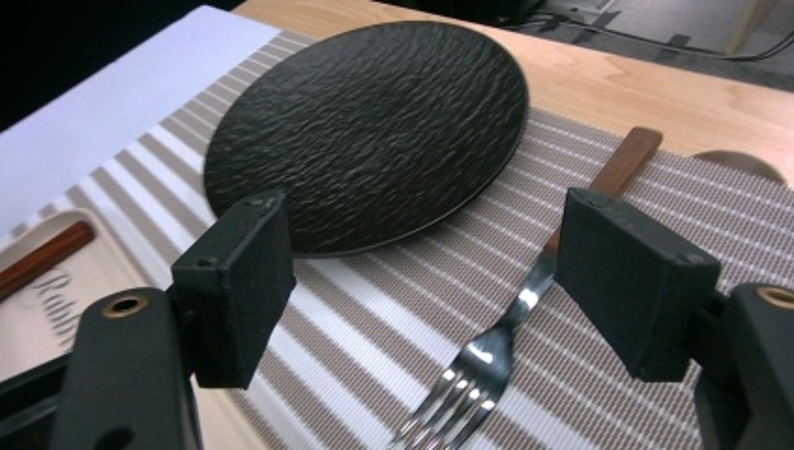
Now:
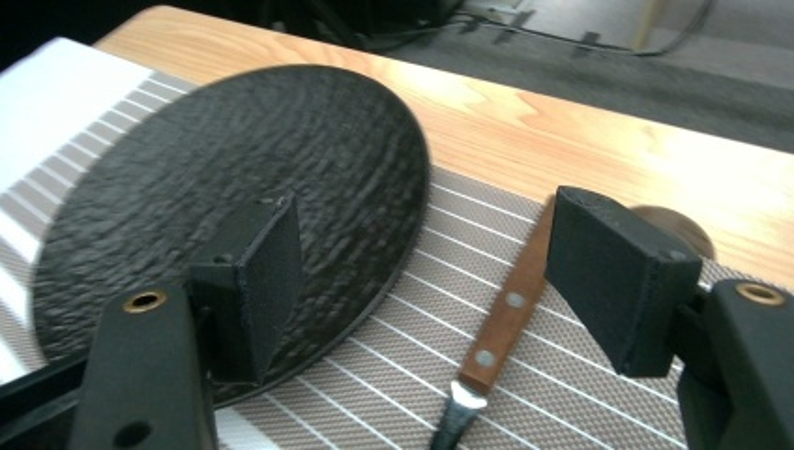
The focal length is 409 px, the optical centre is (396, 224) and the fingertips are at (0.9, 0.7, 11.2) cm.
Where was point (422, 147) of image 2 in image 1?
[522, 83]
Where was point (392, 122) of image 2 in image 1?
[495, 65]
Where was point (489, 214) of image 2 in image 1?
[576, 143]
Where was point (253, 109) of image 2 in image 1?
[372, 56]
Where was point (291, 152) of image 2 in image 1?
[404, 90]
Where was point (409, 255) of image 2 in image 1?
[503, 169]
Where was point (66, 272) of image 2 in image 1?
[226, 166]
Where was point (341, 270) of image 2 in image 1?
[449, 172]
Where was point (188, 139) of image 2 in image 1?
[316, 79]
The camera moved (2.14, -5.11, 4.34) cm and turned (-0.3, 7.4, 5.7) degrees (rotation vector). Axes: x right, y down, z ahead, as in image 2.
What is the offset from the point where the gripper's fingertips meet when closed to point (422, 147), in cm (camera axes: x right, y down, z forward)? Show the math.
Same point in image 1: (522, 83)
Lens distortion: small
With the camera's turn undone = (522, 83) rotated by (0.3, -7.4, -5.7) degrees = (452, 76)
Shift in y = 76 − 147 = -71 px
Pixels from centre = 76 − 224 = -148 px
Depth = (focal length × move down − pixels from centre × move ahead) / shift = (409 × (-5.11) − (-148) × 4.34) / (-71) = (-2089.99 − (-642.32)) / (-71) = -1447.67 / (-71) = 20.4 cm
Right of the camera = (x − centre x) × depth / focal length = (422 − 396) × 20.4 / 409 = 1.3 cm
Down from the camera = (y − centre y) × depth / focal length = (147 − 224) × 20.4 / 409 = -3.8 cm
From the fingertips = (right, down, depth) − fingertips = (1.3, -3.8, 20.4) − (0.9, 0.7, 11.2) = (0.4, -4.5, 9.2) cm
Between the fingers? no
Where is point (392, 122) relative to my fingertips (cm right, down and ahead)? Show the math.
Same point in image 1: (495, 65)
Lens distortion: small
With the camera's turn undone = (495, 65) rotated by (0.3, -7.4, -5.7) degrees = (425, 59)
Shift in y = 59 − 122 = -63 px
Pixels from centre = 59 − 224 = -165 px
Depth = (focal length × move down − pixels from centre × move ahead) / shift = (409 × (-5.11) − (-165) × 4.34) / (-63) = (-2089.99 − (-716.1)) / (-63) = -1373.89 / (-63) = 21.8 cm
Right of the camera = (x − centre x) × depth / focal length = (392 − 396) × 21.8 / 409 = -0.2 cm
Down from the camera = (y − centre y) × depth / focal length = (122 − 224) × 21.8 / 409 = -5.4 cm
From the fingertips = (right, down, depth) − fingertips = (-0.2, -5.4, 21.8) − (0.9, 0.7, 11.2) = (-1.1, -6.1, 10.6) cm
Between the fingers? no
